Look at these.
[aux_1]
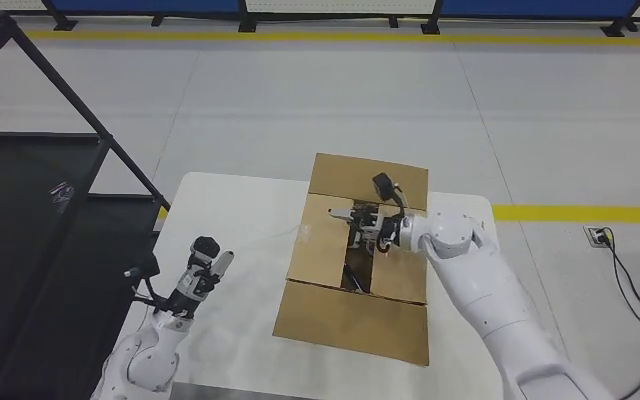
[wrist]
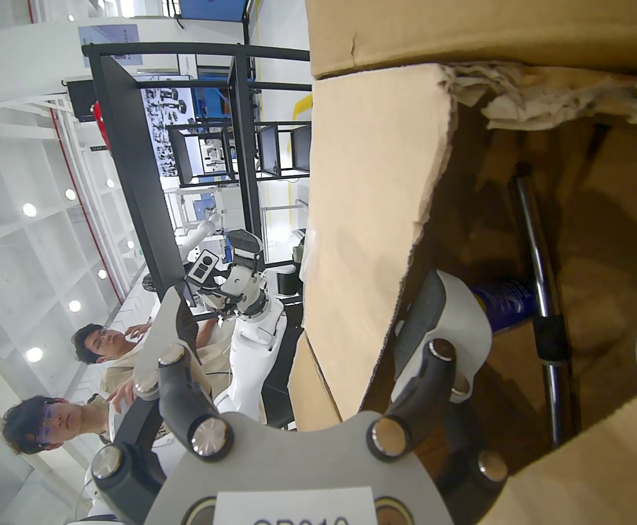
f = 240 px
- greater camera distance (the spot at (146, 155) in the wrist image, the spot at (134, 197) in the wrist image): the spot at (146, 155) in the wrist image
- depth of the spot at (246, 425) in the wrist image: 2.5in
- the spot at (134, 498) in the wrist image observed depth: 2.3in
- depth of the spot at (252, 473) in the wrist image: 2.3in
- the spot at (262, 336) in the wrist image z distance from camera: 20.6in
